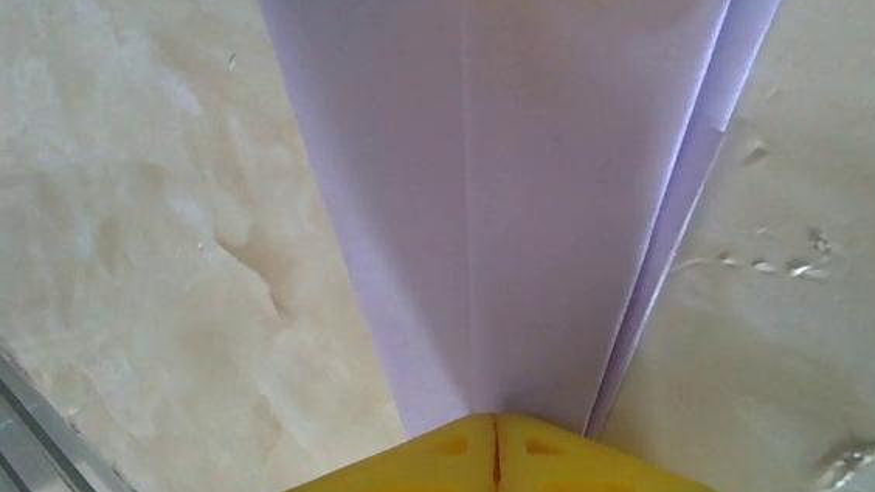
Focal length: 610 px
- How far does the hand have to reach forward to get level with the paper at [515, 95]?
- 0.7 in.
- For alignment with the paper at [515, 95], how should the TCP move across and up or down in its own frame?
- Right 0.1 in, up 2.0 in.
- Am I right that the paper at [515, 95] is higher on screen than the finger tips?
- Yes.
